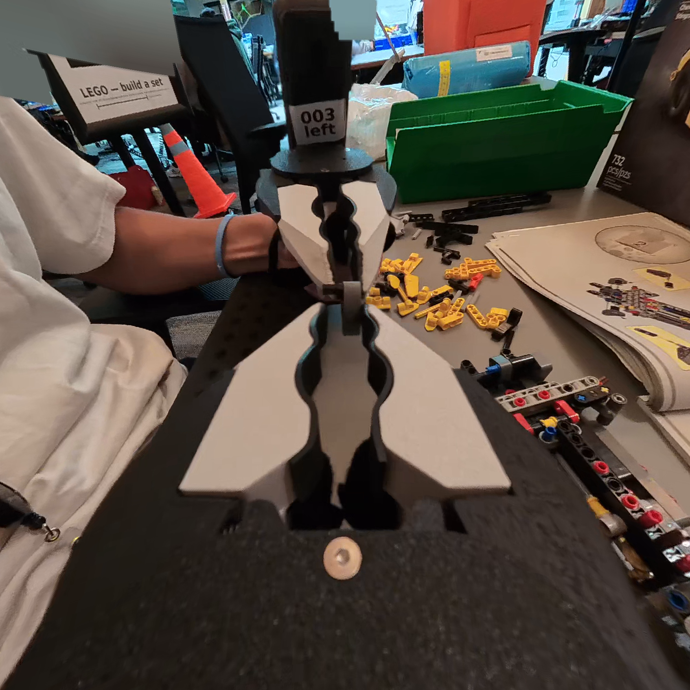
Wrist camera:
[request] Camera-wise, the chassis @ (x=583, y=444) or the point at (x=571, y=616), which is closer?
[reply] the point at (x=571, y=616)
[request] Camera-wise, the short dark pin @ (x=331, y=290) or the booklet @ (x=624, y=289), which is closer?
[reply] the short dark pin
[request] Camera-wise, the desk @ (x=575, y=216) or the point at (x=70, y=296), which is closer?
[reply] the desk @ (x=575, y=216)
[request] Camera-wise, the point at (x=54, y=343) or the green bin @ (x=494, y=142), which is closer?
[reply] the point at (x=54, y=343)
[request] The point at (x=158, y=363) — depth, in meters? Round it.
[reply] ~0.29 m
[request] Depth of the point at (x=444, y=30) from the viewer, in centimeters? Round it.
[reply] ~109 cm
